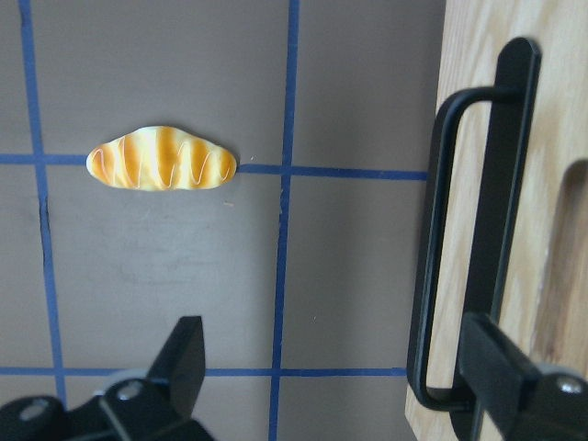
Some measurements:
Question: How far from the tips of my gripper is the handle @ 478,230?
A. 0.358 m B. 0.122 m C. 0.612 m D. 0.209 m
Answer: B

